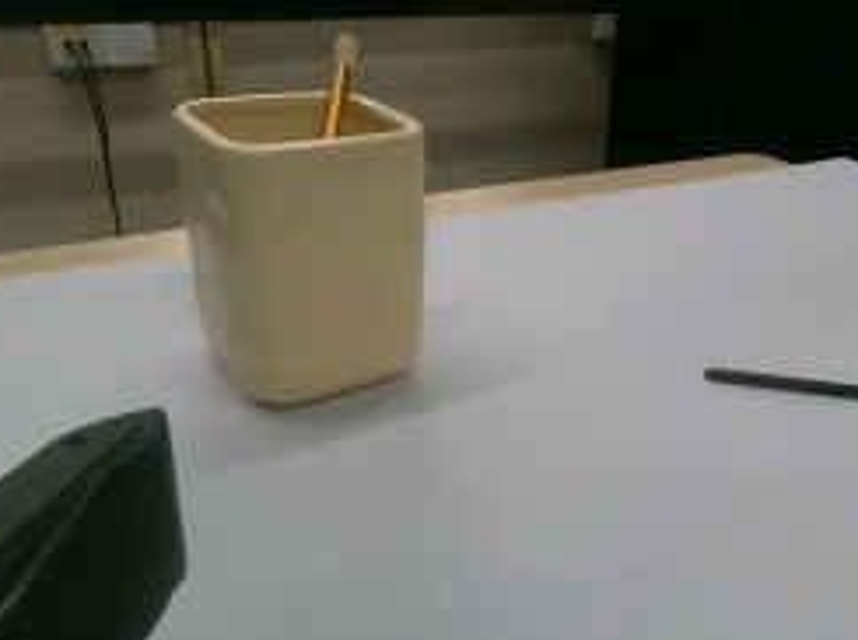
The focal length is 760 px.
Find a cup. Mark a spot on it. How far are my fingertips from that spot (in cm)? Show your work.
Where the fingertips would meet: at (532, 434), depth ≈ 11.4 cm
Cup: at (302, 243), depth ≈ 27.8 cm
Forward = object depth - fingertip depth = 27.8 - 11.4 = 16.4 cm
Right of the fingertips ≈ -7.0 cm
Down from the fingertips ≈ -5.9 cm
Distance = sqrt(forward^2 + right^2 + down^2) = sqrt(16.4^2 + (-7.0)^2 + (-5.9)^2) = 18.8 cm
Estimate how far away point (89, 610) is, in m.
0.069
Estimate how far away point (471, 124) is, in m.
1.758
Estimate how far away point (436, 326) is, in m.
0.386
